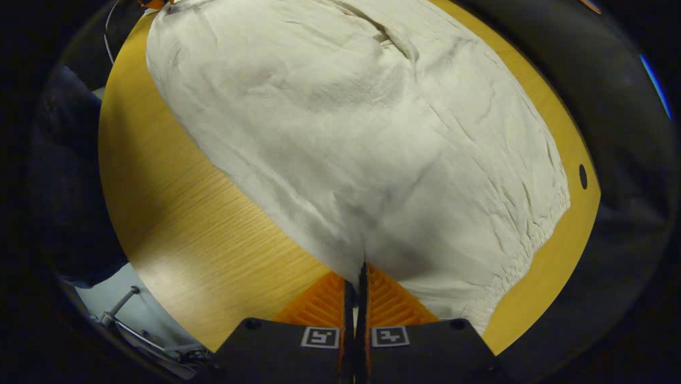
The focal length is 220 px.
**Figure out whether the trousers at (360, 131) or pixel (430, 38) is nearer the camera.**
The trousers at (360, 131).

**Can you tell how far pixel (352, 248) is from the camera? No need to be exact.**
15 cm.

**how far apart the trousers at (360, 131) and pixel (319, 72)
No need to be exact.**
7 cm.

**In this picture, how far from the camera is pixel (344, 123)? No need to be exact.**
15 cm.

